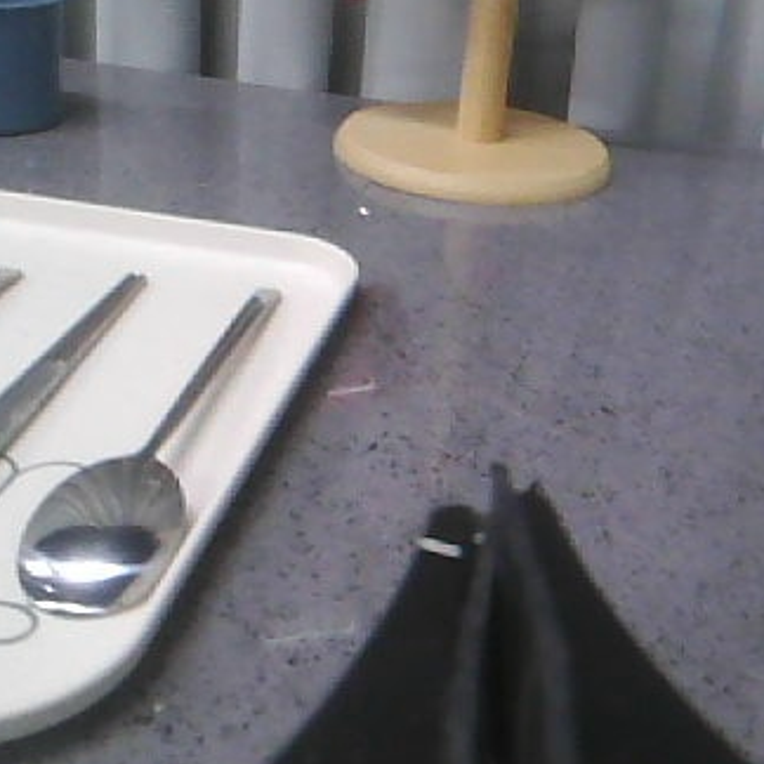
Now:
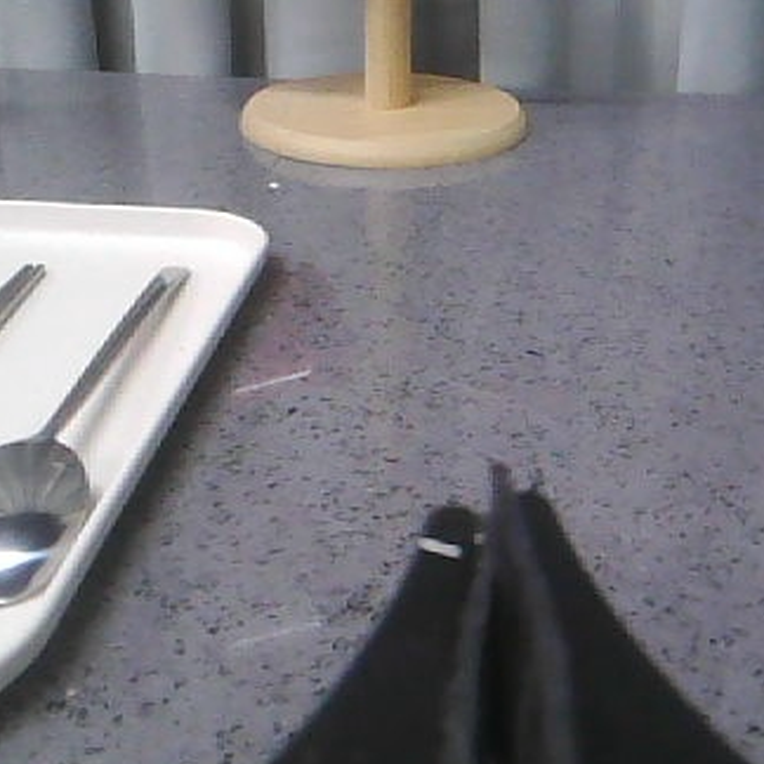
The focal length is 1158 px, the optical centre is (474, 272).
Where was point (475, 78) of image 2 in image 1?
[563, 117]
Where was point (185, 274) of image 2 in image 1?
[278, 297]
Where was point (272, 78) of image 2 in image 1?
[366, 98]
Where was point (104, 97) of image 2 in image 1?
[207, 105]
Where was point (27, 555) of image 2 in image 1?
[122, 568]
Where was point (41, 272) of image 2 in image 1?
[143, 282]
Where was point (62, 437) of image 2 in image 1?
[161, 455]
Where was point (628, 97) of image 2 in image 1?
[713, 149]
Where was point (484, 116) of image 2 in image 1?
[571, 159]
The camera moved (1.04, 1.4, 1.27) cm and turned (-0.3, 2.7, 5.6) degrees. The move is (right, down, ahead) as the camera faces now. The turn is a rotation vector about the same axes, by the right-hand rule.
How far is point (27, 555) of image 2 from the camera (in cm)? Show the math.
Match in image 1: (122, 568)
Lens distortion: small
Without the rotation = (122, 568) rotated by (0.3, -2.7, -5.6) degrees = (93, 602)
Parallax in x = 93 - 27 = 66 px
Pixels from centre = 93 - 474 = -381 px
Depth = (focal length * move right - pixels from centre * move ahead) / parallax = (1158 * 1.04 - (-381) * 1.27) / 66 = (1204.32 - (-483.87)) / 66 = 1688.19 / 66 = 25.6 cm
